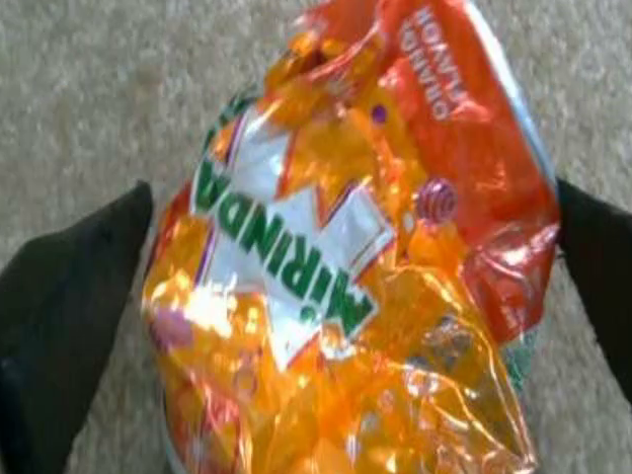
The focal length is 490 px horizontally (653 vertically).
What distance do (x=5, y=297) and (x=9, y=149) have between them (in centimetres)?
10.8

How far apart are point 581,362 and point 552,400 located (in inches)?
0.54

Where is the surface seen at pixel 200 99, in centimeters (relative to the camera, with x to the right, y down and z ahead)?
(-4.2, -3.7, 17.5)

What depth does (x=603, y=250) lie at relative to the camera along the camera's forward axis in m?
0.10

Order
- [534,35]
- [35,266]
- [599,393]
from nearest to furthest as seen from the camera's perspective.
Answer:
[35,266]
[599,393]
[534,35]

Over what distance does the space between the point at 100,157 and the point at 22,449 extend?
0.11 m

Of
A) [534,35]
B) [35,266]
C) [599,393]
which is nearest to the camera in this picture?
[35,266]

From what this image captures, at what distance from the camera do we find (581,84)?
7.20 inches

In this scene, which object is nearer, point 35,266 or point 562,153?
point 35,266

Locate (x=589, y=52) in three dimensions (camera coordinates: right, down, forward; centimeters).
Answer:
(10.7, -5.4, 18.8)

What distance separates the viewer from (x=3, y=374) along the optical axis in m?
0.07

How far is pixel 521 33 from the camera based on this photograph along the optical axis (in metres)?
0.19

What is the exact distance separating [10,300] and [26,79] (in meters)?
0.12

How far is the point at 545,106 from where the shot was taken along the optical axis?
17.8cm

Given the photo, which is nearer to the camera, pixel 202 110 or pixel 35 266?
pixel 35 266

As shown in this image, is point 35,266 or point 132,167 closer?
point 35,266

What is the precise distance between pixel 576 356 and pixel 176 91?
147 mm

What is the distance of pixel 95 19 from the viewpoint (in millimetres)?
186

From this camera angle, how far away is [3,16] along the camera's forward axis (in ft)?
0.61

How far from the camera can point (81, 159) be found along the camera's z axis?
0.541 ft

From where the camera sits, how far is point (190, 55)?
0.18 meters

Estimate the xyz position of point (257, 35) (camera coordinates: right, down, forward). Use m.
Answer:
(-0.022, -0.058, 0.185)

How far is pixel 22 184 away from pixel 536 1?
0.654ft
